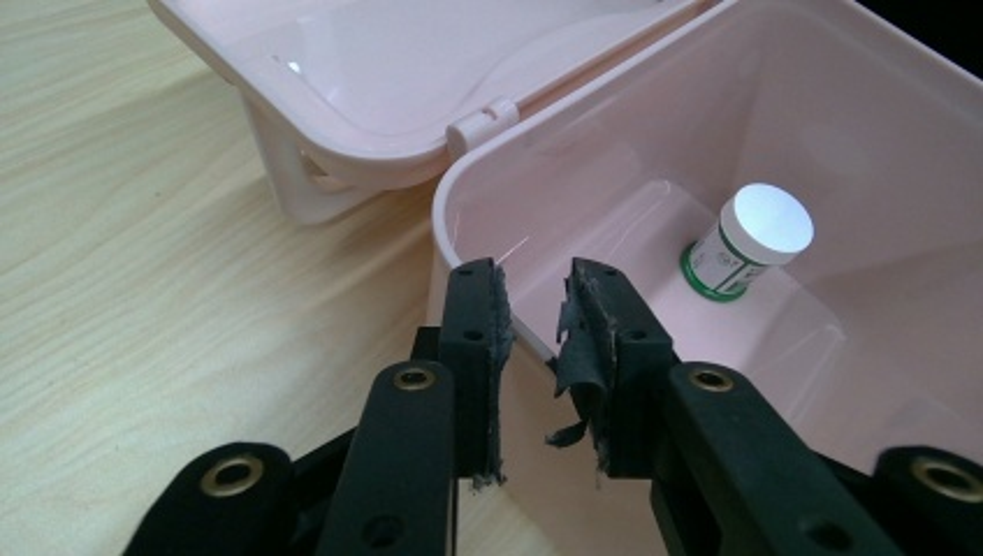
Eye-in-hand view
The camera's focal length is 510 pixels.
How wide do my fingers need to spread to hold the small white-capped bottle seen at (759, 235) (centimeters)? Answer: Approximately 3.2cm.
